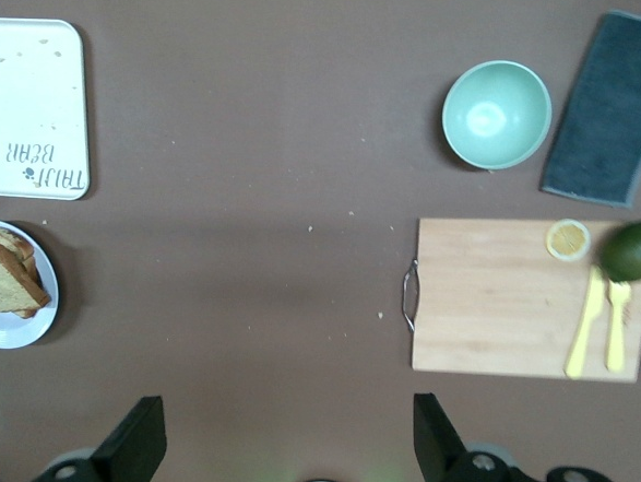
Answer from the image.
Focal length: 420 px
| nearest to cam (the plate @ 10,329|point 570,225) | point 570,225 |
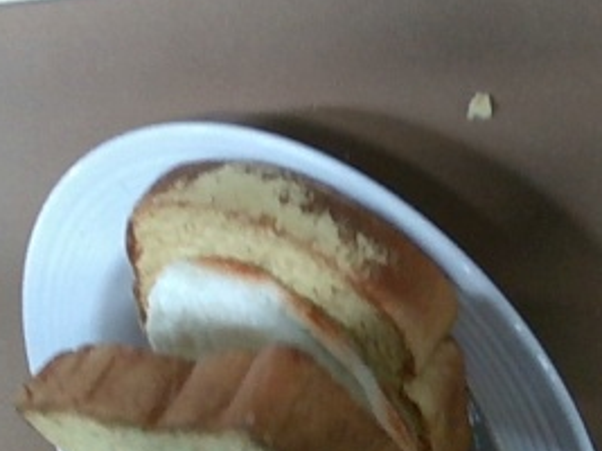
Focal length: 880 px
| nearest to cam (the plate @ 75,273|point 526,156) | point 526,156 |
